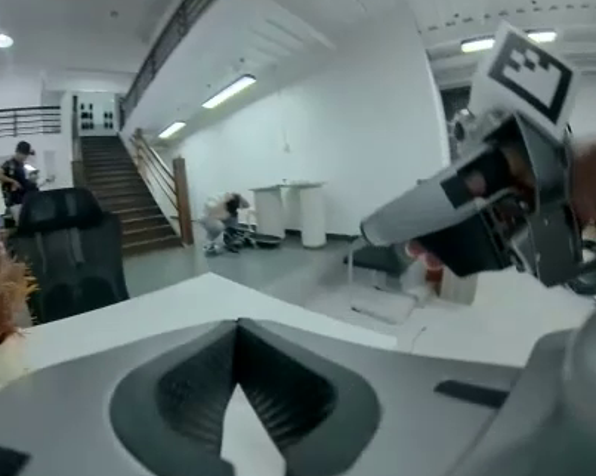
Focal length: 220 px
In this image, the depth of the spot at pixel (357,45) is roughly 6.9 ft.
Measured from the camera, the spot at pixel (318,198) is 8.4 ft away.
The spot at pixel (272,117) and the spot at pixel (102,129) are 18.8 ft apart.
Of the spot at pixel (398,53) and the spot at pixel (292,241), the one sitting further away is the spot at pixel (292,241).
